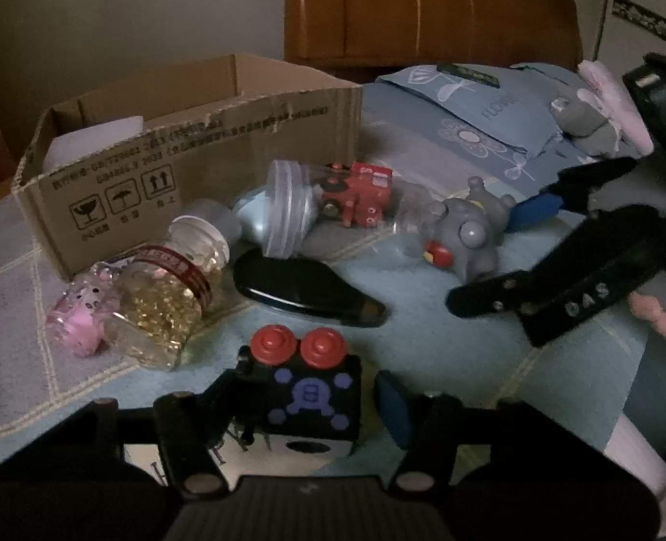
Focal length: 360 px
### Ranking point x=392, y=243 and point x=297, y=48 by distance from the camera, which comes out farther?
point x=297, y=48

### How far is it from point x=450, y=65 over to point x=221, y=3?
58 cm

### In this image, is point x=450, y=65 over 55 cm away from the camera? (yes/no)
yes

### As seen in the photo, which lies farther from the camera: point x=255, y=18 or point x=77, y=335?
point x=255, y=18

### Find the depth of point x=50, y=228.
16 cm

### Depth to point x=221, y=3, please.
67 cm

